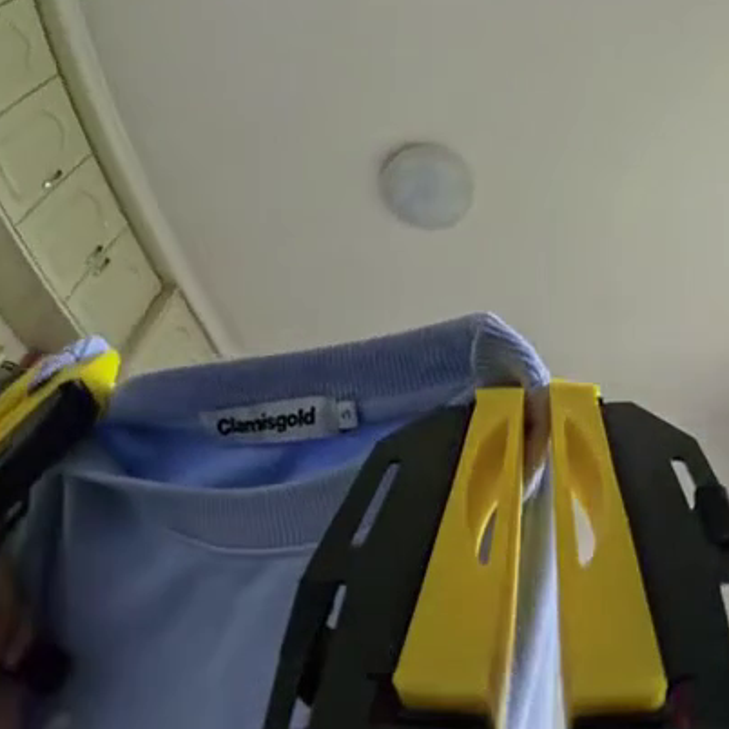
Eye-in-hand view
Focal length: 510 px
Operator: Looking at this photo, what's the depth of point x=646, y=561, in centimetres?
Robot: Roughly 6.4 centimetres from the viewpoint.
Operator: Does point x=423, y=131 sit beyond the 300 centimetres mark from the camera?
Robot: No
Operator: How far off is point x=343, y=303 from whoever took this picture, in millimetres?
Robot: Close to 2643 millimetres.
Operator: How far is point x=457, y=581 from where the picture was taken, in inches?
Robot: It's about 2.8 inches away.
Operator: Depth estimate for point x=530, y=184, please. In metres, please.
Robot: Its depth is about 1.901 metres.
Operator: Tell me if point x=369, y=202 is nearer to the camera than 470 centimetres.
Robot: Yes
